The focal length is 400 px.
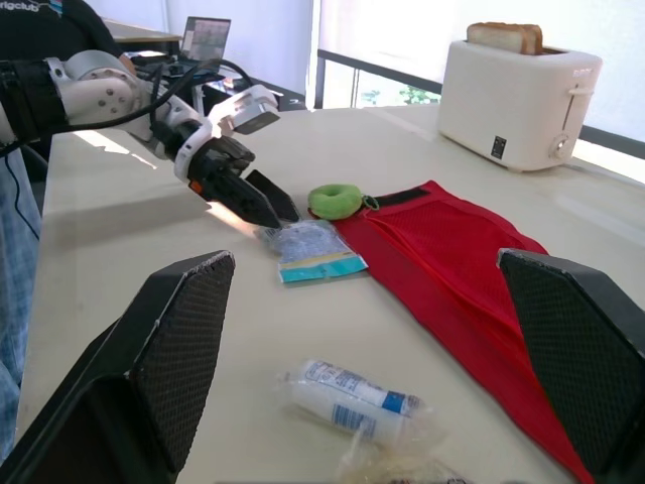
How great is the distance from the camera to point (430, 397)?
23.8 cm

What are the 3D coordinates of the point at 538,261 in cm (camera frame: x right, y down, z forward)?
(4.6, 0.4, 8.5)

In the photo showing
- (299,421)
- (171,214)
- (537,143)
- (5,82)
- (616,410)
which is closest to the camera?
(616,410)

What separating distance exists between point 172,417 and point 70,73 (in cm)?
37.3

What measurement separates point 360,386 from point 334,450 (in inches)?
1.39

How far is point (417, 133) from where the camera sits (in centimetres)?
70.4

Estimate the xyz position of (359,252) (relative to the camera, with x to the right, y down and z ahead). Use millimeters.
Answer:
(31, 10, 363)

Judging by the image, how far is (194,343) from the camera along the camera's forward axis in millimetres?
75

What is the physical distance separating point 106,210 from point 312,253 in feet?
0.757

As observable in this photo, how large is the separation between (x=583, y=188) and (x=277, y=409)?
51.9 cm

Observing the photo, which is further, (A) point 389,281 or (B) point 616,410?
(A) point 389,281

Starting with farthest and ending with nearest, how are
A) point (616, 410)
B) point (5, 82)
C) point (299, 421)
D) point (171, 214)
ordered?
point (171, 214), point (5, 82), point (299, 421), point (616, 410)

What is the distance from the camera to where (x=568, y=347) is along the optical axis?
0.074m

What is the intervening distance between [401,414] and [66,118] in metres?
0.352

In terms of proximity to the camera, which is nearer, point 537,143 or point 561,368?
point 561,368

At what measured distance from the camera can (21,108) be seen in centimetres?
31.3

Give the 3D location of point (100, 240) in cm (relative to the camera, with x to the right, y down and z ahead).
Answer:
(-21.3, -0.1, 36.9)

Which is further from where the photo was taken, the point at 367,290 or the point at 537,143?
the point at 537,143

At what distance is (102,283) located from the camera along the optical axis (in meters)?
0.320

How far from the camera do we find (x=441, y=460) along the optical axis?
20.5 cm

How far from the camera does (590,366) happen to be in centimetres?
6.8

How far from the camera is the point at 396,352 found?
269 mm

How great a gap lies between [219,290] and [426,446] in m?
0.174
